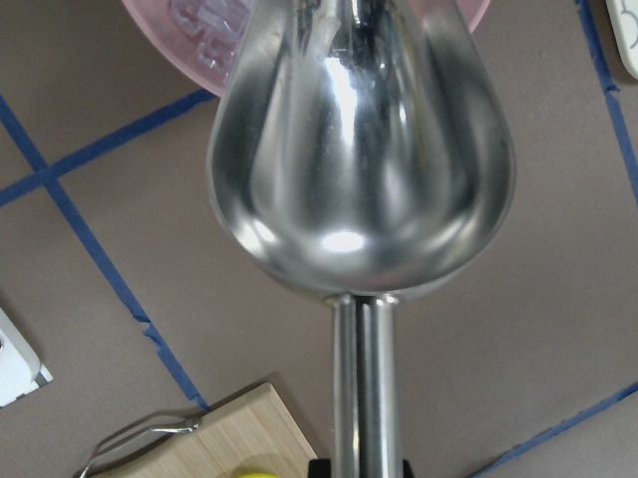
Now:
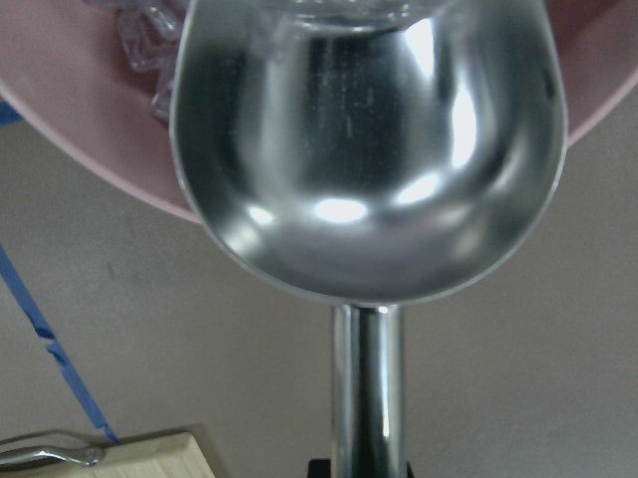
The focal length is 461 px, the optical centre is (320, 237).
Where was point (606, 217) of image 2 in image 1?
[519, 132]
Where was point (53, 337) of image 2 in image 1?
[148, 321]
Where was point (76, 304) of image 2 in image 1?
[166, 287]
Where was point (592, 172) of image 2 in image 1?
[501, 104]
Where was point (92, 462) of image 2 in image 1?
[193, 427]
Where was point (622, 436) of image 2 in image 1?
[584, 295]
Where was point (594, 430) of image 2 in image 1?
[564, 295]
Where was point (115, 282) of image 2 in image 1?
[195, 260]
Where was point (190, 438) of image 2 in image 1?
[270, 385]
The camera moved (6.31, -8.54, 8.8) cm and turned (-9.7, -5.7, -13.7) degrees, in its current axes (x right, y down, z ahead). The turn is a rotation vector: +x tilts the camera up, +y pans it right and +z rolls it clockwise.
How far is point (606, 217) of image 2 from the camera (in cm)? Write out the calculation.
Match in image 1: (519, 132)
Lens distortion: small
With the camera's turn undone = (519, 132) rotated by (9.7, 5.7, 13.7) degrees = (618, 101)
Parallax in y = 101 - 217 = -116 px
Pixels from centre = 101 - 237 = -136 px
Depth = (focal length * move down - pixels from centre * move ahead) / parallax = (461 * (-8.54) - (-136) * 8.8) / (-116) = (-3936.94 - (-1196.8)) / (-116) = -2740.14 / (-116) = 23.6 cm
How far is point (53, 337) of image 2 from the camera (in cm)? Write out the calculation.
Match in image 1: (148, 321)
Lens distortion: small
With the camera's turn undone = (148, 321) rotated by (9.7, 5.7, 13.7) degrees = (194, 205)
Parallax in x = 194 - 53 = 141 px
Pixels from centre = 194 - 320 = -126 px
Depth = (focal length * move right - pixels from centre * move ahead) / parallax = (461 * 6.31 - (-126) * 8.8) / 141 = (2908.91 - (-1108.8)) / 141 = 4017.71 / 141 = 28.5 cm
